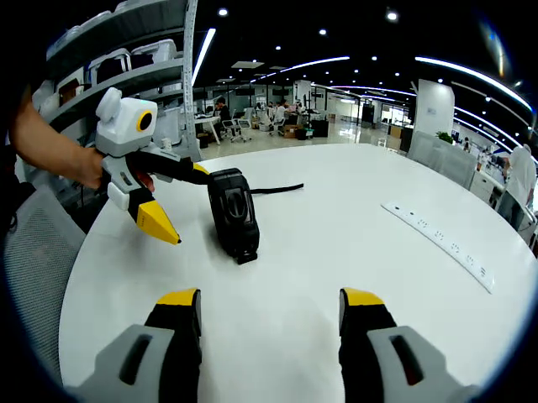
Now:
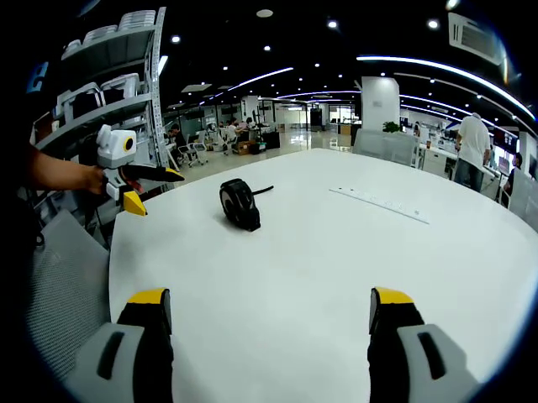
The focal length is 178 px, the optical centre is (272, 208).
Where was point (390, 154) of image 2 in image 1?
[448, 169]
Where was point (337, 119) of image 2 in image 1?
[388, 119]
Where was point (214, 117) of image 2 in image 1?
[265, 97]
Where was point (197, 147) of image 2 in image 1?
[242, 123]
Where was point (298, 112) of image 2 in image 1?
[350, 104]
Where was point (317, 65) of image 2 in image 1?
[374, 58]
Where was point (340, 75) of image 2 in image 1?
[396, 74]
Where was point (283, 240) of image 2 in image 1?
[285, 298]
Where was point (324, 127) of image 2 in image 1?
[375, 125]
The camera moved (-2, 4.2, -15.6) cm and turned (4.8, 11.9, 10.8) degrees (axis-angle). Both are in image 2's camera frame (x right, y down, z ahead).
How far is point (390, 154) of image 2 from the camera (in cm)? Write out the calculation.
Same point in image 1: (448, 169)
Lens distortion: too large to triangulate
Depth: about 90.2 cm
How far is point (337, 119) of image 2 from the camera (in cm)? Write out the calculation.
Same point in image 1: (388, 119)
Lens distortion: too large to triangulate
Depth: about 521.0 cm
